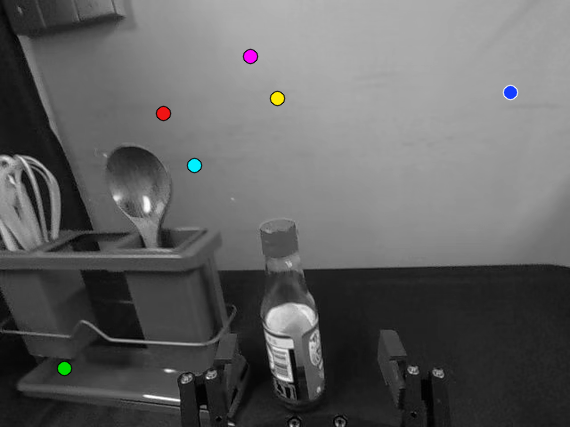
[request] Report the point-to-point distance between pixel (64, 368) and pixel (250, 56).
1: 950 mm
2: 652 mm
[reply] 2
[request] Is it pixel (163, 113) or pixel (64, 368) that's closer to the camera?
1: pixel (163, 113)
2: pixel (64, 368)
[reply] 2
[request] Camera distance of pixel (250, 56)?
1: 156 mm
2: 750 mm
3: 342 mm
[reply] 2
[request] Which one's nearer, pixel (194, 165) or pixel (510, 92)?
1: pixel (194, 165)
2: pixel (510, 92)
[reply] 2
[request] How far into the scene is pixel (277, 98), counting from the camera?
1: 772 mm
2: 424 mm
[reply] 1
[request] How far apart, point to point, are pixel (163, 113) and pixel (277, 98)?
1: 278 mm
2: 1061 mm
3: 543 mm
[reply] 1
